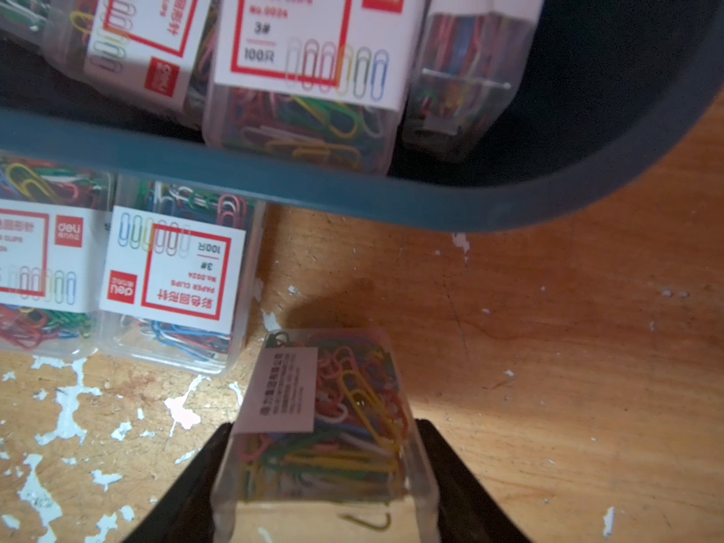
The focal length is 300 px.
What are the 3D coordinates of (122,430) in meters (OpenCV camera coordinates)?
(-0.110, 0.068, 0.128)

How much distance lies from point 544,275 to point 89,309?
181mm

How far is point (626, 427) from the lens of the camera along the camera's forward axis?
0.15m

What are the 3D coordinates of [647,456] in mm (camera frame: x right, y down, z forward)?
(122, 74, 149)

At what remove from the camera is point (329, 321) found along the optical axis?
134 mm

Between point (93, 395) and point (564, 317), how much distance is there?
0.697 ft

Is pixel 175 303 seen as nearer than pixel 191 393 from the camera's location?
Yes

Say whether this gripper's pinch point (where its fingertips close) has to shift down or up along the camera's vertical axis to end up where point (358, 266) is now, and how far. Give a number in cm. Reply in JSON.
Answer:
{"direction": "up", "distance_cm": 5.1}

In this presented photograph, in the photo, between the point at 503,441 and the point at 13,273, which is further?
the point at 503,441

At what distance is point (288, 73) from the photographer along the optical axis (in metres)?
0.07

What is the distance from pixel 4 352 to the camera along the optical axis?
0.399 ft

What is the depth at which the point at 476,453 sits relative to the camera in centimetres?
14.3

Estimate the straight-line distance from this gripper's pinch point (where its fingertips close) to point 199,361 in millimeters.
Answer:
58

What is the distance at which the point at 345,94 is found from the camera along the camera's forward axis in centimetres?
7.7

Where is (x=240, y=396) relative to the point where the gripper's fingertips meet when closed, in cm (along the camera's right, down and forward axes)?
(-4.4, 0.3, 3.7)

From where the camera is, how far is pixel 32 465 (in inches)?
4.94

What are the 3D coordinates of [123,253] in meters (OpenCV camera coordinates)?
(-0.086, -0.006, 0.099)

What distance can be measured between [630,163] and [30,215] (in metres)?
0.17

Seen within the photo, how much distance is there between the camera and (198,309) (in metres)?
0.10

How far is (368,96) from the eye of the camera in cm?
7.7

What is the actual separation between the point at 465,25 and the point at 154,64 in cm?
9.6

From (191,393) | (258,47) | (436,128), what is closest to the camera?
(258,47)

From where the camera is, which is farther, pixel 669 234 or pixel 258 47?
pixel 669 234

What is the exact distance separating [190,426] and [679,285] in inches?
8.65

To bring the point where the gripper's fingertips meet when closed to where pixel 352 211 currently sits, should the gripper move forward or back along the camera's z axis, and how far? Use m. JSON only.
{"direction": "back", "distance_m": 0.037}

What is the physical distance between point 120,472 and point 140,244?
0.10 m

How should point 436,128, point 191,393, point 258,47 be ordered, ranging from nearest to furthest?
point 258,47
point 436,128
point 191,393
